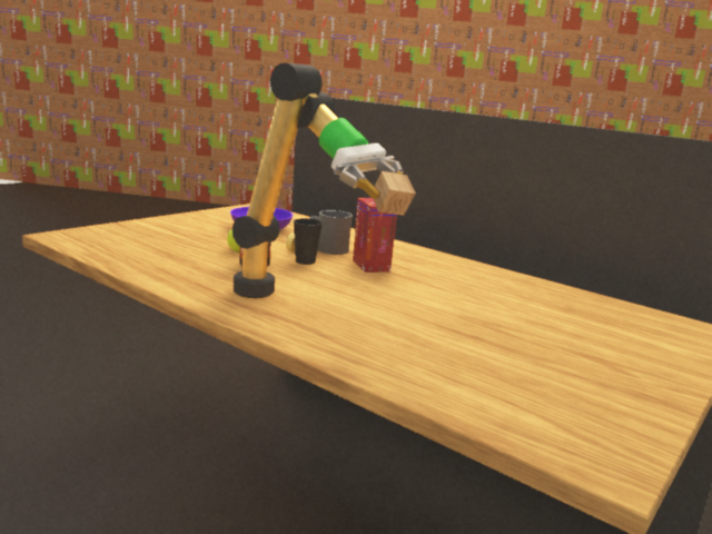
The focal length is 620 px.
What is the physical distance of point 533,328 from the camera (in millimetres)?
1186

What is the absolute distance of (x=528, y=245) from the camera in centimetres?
170.4

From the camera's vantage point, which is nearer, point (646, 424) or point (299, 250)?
point (646, 424)

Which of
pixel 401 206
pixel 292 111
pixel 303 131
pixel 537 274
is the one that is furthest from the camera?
pixel 303 131

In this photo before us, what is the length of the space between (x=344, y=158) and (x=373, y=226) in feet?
1.300

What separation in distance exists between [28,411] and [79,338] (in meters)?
0.567

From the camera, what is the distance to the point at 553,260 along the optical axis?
166.9 cm

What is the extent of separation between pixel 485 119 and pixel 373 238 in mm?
554

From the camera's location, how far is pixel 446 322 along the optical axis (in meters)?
1.182

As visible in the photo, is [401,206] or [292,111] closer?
[401,206]

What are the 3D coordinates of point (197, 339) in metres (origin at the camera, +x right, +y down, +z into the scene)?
(-0.667, 0.307, 2.617)

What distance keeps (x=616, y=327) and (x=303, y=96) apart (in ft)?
2.465

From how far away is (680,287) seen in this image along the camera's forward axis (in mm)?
1487

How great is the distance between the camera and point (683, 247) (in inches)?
57.74

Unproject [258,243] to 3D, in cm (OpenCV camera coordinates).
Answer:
(-18.6, -4.6, 119.0)

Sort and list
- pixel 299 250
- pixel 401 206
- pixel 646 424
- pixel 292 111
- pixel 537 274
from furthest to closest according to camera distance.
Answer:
pixel 537 274
pixel 299 250
pixel 292 111
pixel 401 206
pixel 646 424

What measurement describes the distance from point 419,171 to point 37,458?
1.384 meters

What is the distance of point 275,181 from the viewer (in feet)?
3.774

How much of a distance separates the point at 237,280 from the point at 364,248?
13.50 inches

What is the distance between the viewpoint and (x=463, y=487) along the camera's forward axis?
180.4 cm

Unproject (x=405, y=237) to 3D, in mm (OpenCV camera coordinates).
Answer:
(155, -93, 1953)

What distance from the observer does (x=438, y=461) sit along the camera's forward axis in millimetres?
1922

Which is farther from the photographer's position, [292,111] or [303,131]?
[303,131]
